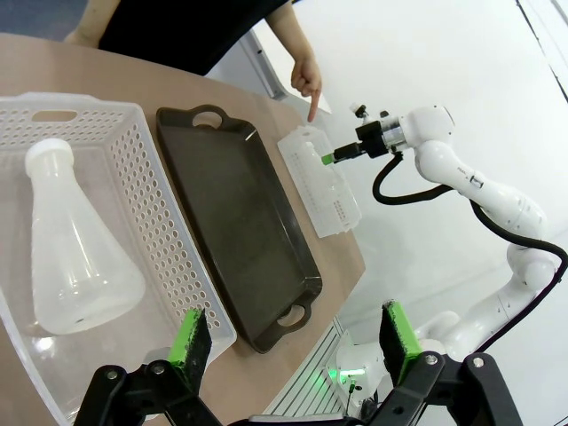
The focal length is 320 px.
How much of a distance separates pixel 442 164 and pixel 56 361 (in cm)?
77.1

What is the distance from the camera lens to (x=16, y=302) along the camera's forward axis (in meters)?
0.207

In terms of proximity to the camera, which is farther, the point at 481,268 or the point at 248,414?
the point at 481,268

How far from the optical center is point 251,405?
0.397 metres

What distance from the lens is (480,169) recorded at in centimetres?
137.4

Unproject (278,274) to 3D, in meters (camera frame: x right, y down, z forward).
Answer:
(-0.010, 0.103, 0.574)

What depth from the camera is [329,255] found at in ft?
2.669

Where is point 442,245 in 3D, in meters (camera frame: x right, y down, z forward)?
(0.869, 0.152, 1.611)

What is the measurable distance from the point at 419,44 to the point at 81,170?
5.037ft

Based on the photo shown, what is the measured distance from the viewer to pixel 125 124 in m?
0.332

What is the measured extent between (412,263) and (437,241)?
191mm

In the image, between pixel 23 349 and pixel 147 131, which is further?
pixel 147 131

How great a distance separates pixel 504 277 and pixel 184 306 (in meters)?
1.816

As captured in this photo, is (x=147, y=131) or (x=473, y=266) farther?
(x=473, y=266)

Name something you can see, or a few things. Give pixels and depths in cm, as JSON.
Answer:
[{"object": "dark brown handled tray", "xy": [240, 231], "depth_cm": 52.9}]

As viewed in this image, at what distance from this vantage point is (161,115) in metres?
0.435

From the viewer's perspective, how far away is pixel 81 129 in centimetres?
29.4

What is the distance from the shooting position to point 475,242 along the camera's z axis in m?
1.540
